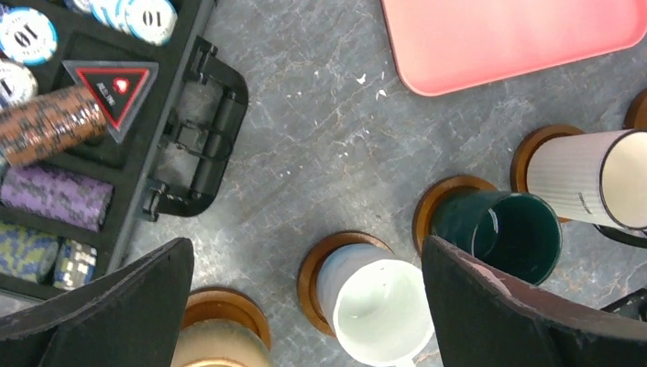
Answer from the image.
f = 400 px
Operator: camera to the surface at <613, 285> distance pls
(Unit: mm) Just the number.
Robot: 483
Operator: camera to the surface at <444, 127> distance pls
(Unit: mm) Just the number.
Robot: 424
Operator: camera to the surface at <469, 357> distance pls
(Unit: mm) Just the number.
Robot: 104
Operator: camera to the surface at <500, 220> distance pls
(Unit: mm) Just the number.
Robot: 406
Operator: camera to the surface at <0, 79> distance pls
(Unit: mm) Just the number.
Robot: 282
